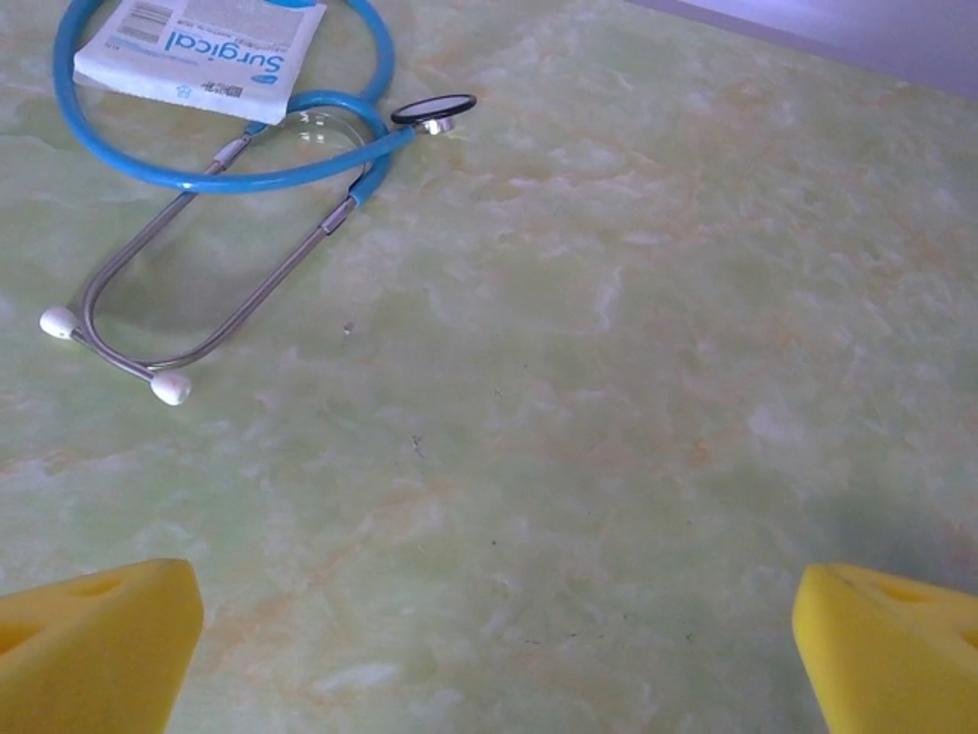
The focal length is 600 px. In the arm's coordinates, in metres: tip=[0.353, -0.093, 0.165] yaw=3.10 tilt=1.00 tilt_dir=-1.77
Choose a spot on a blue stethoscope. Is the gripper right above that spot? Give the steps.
Blue stethoscope: at (231, 182)
Going straight down, the gripper lands at: (403, 621)
Gap right in the image ≈ -0.092 m
Gap up in the image ≈ 0.175 m
Image right, in the arm's axes = (cos(yaw), sin(yaw)) = (cos(3.10), sin(3.10)) = (-0.999, 0.042)
Image up, in the arm's axes = (-sin(yaw), cos(yaw)) = (-0.042, -0.999)
Move = gap right · image right + gap up · image up = -0.092 · (-0.999, 0.042) + 0.175 · (-0.042, -0.999) = (0.085, -0.179) m
Target = tip + move = (0.353, -0.093) + (0.085, -0.179) = (0.438, -0.272) m
Distance to move = √(0.085² + (-0.179)²) = 0.198 m
Lined up (within 0.02 m)? 0.198 ≥ 0.02, so no
